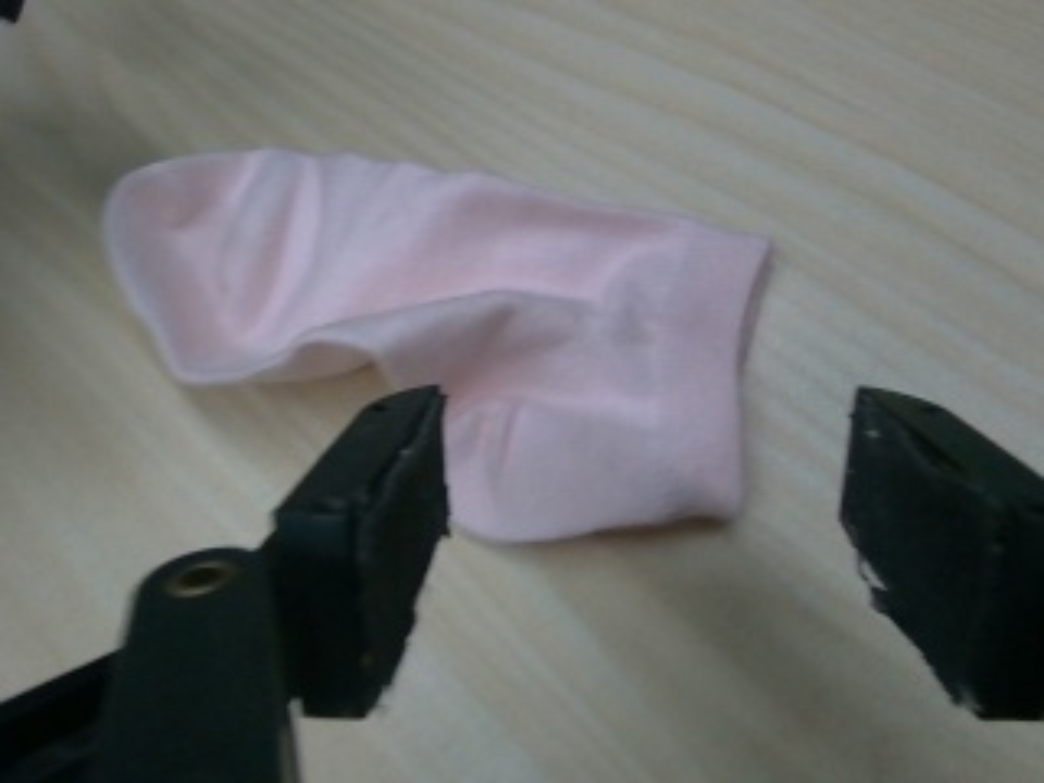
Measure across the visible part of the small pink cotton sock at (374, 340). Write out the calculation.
Actual size ≈ 14.2 cm
Edges: (131, 306), (739, 393)
Size in pixels = √((739 − 131)² + (393 − 306)²) = 614 px
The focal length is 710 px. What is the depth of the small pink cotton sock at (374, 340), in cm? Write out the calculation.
Distance = focal length × actual size ÷ size in pixels = 710 × 14.2 ÷ 614 = 16.4 cm
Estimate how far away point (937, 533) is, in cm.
7.7
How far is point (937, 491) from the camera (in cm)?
7.6
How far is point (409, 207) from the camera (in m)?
0.172
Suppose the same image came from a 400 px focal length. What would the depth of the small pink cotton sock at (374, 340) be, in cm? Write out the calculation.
Distance = focal length × actual size ÷ size in pixels = 400 × 14.2 ÷ 614 = 9.3 cm
